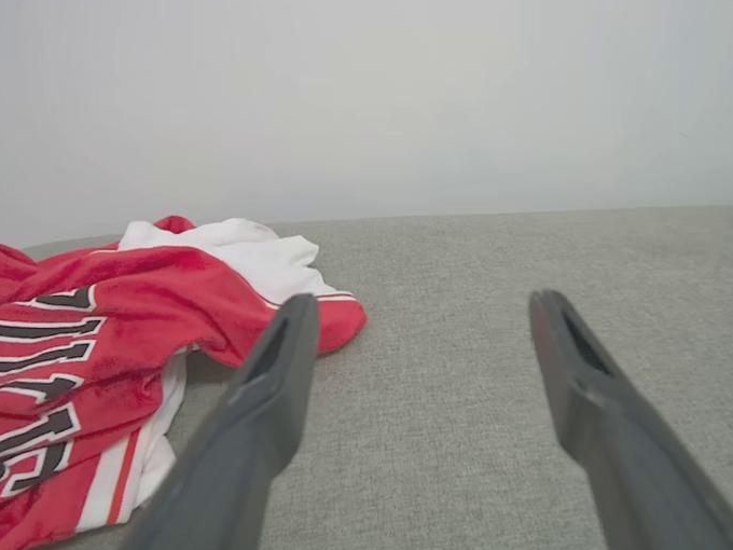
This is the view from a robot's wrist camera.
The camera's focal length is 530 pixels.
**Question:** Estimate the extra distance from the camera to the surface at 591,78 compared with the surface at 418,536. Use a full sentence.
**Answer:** Measured from the camera, the surface at 591,78 sits behind the surface at 418,536 by 33.5 centimeters.

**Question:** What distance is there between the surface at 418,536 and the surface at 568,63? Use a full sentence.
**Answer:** The distance of the surface at 418,536 from the surface at 568,63 is about 51.5 centimeters.

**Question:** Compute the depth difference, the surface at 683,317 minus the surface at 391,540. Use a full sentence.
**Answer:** The surface at 683,317 sits deeper in the scene than the surface at 391,540, by 9.2 centimeters.

